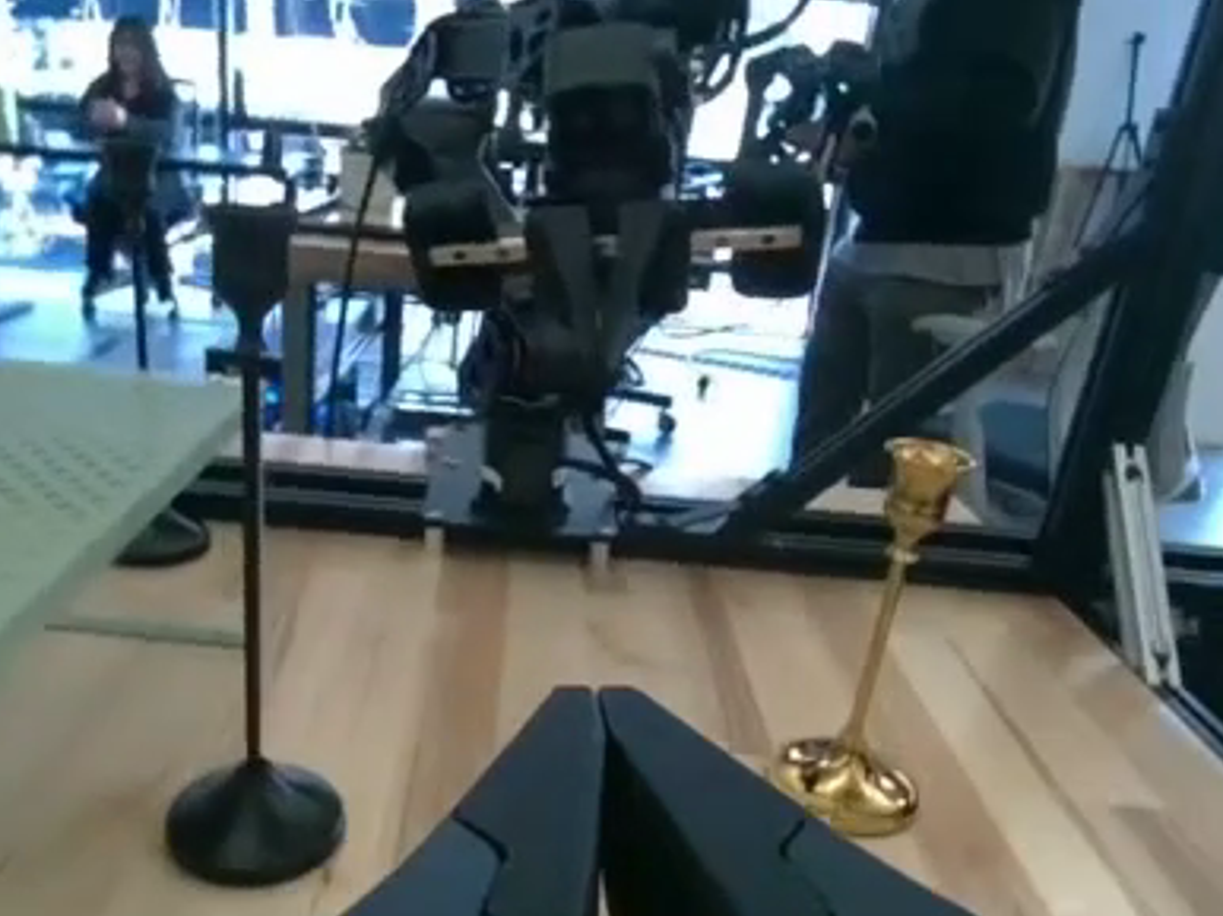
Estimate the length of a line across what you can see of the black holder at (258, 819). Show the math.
Physical size ~ 24.4 cm
Opposite edges: (255, 207), (255, 885)
Size in pixels = 885 - 207 = 678 px
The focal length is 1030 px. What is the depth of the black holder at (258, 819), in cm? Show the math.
Distance = focal length * physical size / size in pixels = 1030 * 24.4 / 678 = 37.1 cm
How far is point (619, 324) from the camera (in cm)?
46.5
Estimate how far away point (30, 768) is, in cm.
44.7
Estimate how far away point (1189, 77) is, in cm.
58.3
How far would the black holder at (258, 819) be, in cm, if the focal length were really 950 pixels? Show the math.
Distance = focal length * physical size / size in pixels = 950 * 24.4 / 678 = 34.2 cm
